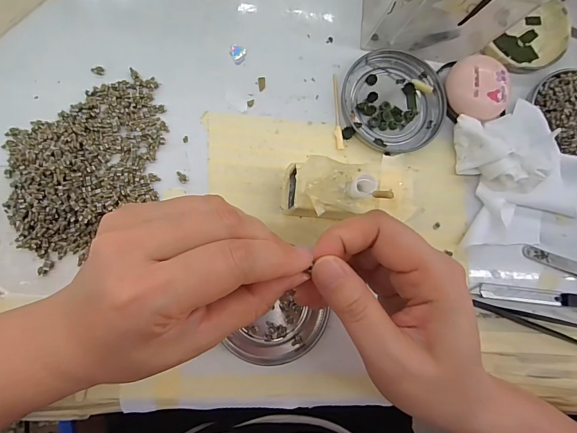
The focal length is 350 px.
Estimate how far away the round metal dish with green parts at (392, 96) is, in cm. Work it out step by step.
Opposite edges: (340, 103), (446, 104)
True size ≈ 8.1 cm
Apparent size = √((446 - 340)² + (104 - 103)²) = 106 px
Depth = focal length × true size / apparent size = 350 × 8.1 / 106 = 26.7 cm
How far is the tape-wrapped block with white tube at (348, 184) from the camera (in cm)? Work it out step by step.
Opposite edges: (284, 185), (412, 190)
True size ≈ 8.6 cm
Apparent size = √((412 - 284)² + (190 - 185)²) = 128 px
Depth = focal length × true size / apparent size = 350 × 8.6 / 128 = 23.5 cm
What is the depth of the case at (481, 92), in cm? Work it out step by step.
Opposite edges: (479, 54), (480, 121)
True size ≈ 5.1 cm
Apparent size = √((480 - 479)² + (121 - 54)²) = 67 px
Depth = focal length × true size / apparent size = 350 × 5.1 / 67 = 26.6 cm
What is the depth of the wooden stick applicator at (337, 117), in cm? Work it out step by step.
Opposite edges: (334, 74), (341, 150)
True size ≈ 5.7 cm
Apparent size = √((341 - 334)² + (150 - 74)²) = 76 px
Depth = focal length × true size / apparent size = 350 × 5.7 / 76 = 26.2 cm
